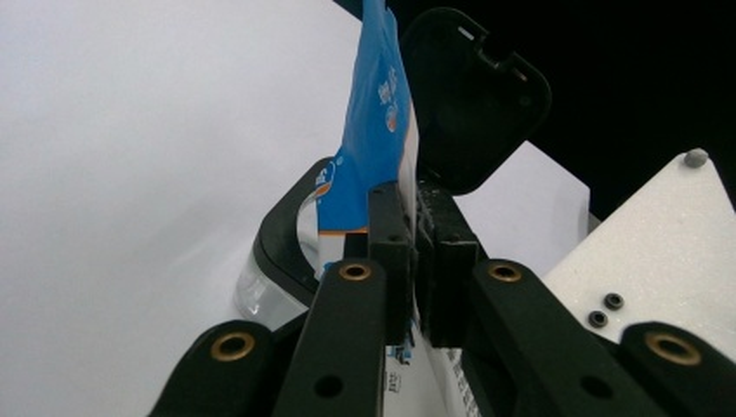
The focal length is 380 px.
Query: How far away does the surface at (495, 322) sit from the point where this was shot? Round it. Don't use digits.
Result: six centimetres
Query: How far away does the surface at (315, 115) sit from the point where this was shot? Round it. Don't use digits.
Result: thirty-two centimetres
Query: How far away does the surface at (84, 357) sit from the point where this was shot? Round it. Don't use digits.
Result: seventeen centimetres
